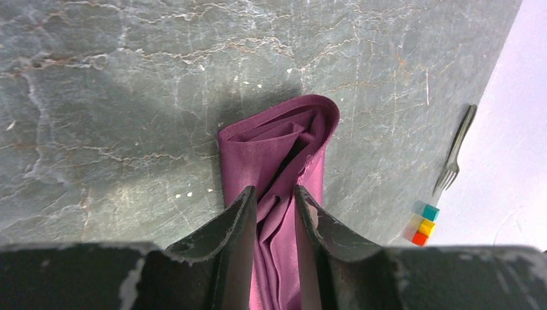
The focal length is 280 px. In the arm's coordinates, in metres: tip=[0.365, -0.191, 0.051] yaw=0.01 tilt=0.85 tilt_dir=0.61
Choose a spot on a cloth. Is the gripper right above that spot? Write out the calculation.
Cloth: at (272, 145)
Where the gripper would land: (244, 173)
Error right in the picture: about 0.017 m
Error up in the picture: about 0.015 m
Picture right, in the arm's axes = (cos(yaw), sin(yaw)) = (cos(0.01), sin(0.01)) = (1.000, 0.010)
Picture up, in the arm's axes = (-sin(yaw), cos(yaw)) = (-0.010, 1.000)
Move = error right * picture right + error up * picture up = 0.017 * (1.000, 0.010) + 0.015 * (-0.010, 1.000) = (0.017, 0.015) m
Target = tip + move = (0.365, -0.191) + (0.017, 0.015) = (0.382, -0.176) m
Distance to move = sqrt(0.017^2 + 0.015^2) = 0.023 m
Lined up (within 0.02 m)? 0.023 >= 0.02, so no
